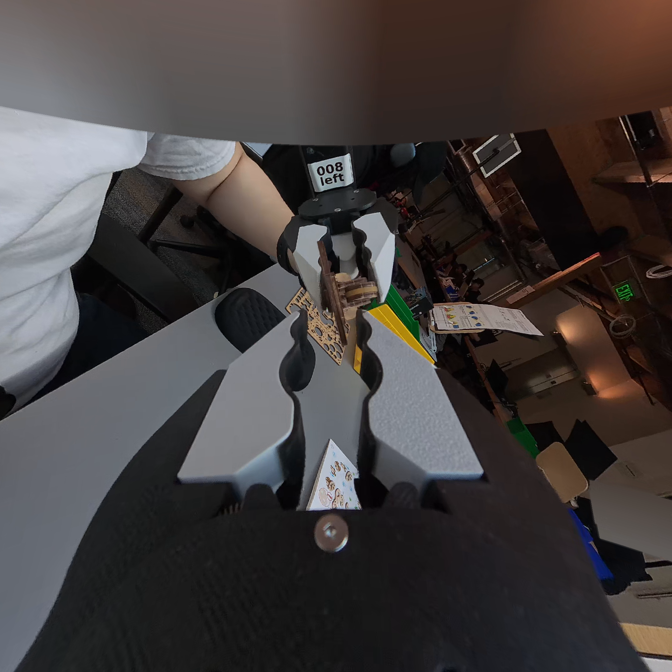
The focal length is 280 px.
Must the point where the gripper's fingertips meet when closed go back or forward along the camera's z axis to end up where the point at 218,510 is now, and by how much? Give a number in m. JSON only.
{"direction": "back", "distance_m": 0.096}

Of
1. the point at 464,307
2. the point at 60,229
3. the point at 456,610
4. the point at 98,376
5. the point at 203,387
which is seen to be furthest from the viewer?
the point at 464,307

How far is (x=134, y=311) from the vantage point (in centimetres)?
112.5

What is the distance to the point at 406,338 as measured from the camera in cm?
80.4

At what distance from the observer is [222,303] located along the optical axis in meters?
0.410

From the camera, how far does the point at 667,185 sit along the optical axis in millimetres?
3365

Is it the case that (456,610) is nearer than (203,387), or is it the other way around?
(456,610)

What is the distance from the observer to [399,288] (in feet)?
5.537

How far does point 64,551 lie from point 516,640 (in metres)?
0.271

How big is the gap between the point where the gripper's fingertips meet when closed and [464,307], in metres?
1.472

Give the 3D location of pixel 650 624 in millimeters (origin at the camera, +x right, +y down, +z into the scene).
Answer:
(3192, 2926, 2859)

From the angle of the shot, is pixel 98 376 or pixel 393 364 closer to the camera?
pixel 393 364

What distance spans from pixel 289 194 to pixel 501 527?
1184mm

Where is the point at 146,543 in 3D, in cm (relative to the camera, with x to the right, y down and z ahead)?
(-3.5, 3.8, 5.2)

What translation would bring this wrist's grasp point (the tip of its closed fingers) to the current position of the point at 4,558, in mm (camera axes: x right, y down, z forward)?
(-195, 145, 14)

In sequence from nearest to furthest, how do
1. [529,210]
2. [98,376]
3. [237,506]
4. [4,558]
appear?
[237,506], [4,558], [98,376], [529,210]

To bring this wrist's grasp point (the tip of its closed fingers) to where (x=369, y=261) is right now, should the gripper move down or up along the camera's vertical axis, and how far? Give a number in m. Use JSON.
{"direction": "up", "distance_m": 0.036}

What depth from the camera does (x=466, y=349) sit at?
12.691ft

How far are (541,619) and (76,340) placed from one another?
1.629 feet

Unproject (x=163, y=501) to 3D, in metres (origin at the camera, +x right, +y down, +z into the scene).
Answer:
(-0.036, 0.034, 0.059)

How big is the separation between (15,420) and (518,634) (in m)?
0.300

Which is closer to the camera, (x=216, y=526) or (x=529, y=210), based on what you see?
(x=216, y=526)

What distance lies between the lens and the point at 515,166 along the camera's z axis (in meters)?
4.256

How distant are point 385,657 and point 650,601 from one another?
521.2 cm

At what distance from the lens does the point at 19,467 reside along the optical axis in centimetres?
19.0

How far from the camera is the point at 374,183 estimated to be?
3.200ft

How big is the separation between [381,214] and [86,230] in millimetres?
268
